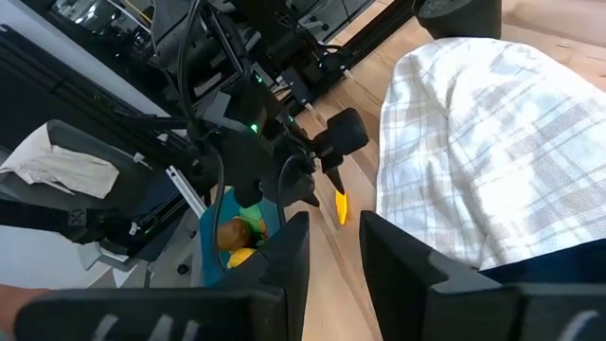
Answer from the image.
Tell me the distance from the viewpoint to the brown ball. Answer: about 18.8 in
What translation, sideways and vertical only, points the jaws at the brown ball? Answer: left by 5.0 in, down by 8.2 in
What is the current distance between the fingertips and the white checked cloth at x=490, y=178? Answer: about 11.4 in
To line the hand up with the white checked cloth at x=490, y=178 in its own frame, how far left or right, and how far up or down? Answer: right by 7.3 in, down by 2.7 in
